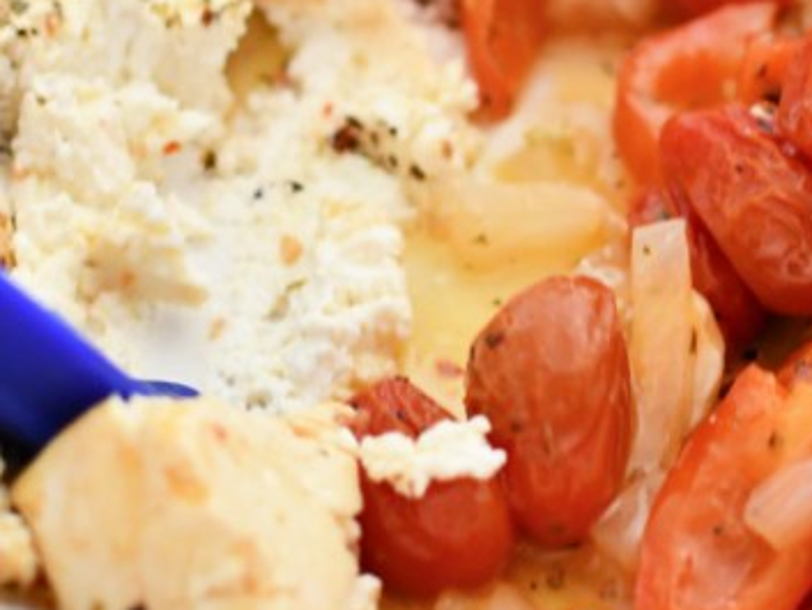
In this image, which is closer: the point at (670, 581) or the point at (725, 26)?
Answer: The point at (670, 581)
How far apart are the point at (725, 26) and the point at (378, 479) in real space, point to point? Round it.
Answer: 4 inches
So is the chopped white onion piece at pixel (668, 344) further from the camera than 7 inches, would you say? True or false?
Answer: True
Report the depth value at the point at (707, 334). Round it.
Answer: 15 inches
What's the distance to the point at (378, 479) from the camera position? Round it.
Answer: 14 inches
